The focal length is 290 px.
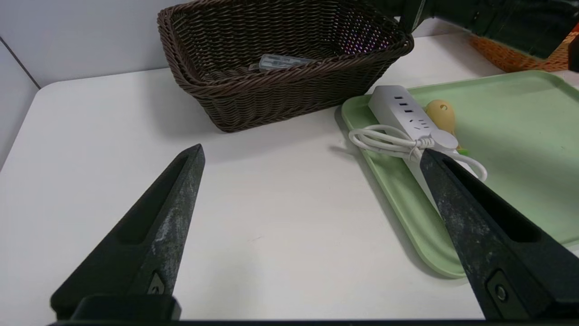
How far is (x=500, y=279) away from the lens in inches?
2.94

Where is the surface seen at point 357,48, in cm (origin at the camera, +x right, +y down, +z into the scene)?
(10.5, -18.0, 45.1)

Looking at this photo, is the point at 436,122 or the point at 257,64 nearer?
the point at 436,122

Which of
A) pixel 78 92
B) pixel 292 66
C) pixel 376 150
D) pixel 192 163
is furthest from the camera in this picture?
pixel 78 92

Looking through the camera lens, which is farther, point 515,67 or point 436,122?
point 515,67

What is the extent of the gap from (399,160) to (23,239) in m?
0.415

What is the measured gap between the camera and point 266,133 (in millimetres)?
390

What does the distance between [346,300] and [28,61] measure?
0.535 m

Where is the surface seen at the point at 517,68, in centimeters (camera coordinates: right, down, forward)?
(38.0, -16.1, 48.0)

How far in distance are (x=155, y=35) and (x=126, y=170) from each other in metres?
0.225

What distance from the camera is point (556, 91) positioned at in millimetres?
461

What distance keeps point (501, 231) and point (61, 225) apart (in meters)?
0.371

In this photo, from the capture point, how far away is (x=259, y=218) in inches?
12.13

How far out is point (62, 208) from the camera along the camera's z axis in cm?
31.2

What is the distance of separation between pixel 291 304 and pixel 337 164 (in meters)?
0.170

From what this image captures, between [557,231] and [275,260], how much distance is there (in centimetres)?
29.8

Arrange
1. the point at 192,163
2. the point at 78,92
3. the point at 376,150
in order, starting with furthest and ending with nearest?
the point at 78,92 → the point at 376,150 → the point at 192,163

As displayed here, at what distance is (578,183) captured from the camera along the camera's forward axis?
344 mm

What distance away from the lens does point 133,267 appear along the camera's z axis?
67 millimetres

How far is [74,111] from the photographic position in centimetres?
41.1

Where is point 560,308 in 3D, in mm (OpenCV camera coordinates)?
(57, 30, 61)

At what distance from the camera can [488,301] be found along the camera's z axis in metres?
0.080

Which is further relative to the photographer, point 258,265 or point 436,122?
point 436,122
